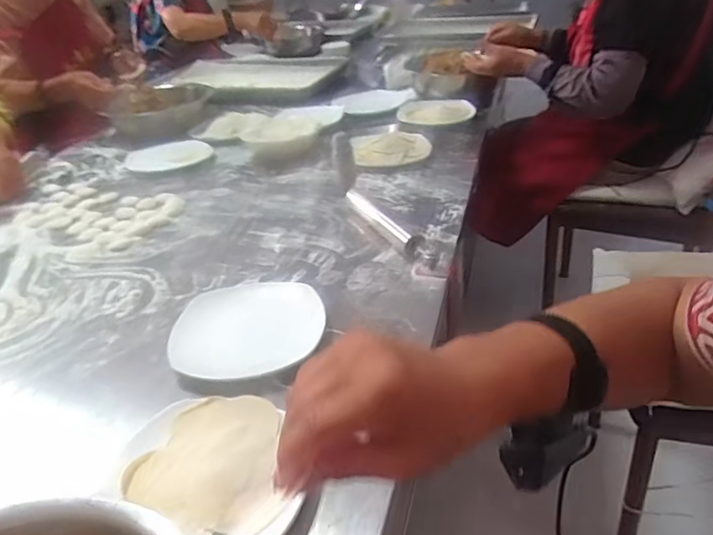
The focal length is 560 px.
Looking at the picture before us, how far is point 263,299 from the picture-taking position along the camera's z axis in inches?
27.66

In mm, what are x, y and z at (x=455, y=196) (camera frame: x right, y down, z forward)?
(173, -123, 969)

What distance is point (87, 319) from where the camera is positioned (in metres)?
0.735

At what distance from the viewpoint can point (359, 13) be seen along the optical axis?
2.590 m

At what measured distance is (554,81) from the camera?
3.894 ft

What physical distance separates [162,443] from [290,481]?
298mm

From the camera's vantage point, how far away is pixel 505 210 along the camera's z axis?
1493 mm

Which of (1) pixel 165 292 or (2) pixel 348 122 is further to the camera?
(2) pixel 348 122

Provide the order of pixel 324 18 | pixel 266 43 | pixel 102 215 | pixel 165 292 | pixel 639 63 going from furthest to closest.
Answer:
1. pixel 324 18
2. pixel 266 43
3. pixel 639 63
4. pixel 102 215
5. pixel 165 292

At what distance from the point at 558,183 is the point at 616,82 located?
0.289m

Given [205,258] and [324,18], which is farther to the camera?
[324,18]

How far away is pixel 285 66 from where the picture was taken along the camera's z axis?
1915mm

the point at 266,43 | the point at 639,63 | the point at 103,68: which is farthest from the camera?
the point at 266,43

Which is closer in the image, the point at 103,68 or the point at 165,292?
the point at 165,292

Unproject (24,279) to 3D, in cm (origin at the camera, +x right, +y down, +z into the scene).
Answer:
(-49.5, 1.8, 83.2)

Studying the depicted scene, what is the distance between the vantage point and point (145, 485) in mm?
485

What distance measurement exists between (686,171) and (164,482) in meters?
1.197

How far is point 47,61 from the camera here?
146.3cm

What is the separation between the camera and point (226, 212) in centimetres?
97.6

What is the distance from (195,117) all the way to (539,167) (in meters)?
0.854

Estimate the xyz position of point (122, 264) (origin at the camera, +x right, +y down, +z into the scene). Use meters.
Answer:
(-0.355, -0.004, 0.847)

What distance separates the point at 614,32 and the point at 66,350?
1160mm

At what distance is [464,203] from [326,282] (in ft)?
1.015
